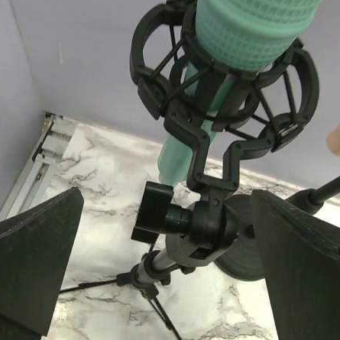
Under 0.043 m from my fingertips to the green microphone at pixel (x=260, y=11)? no
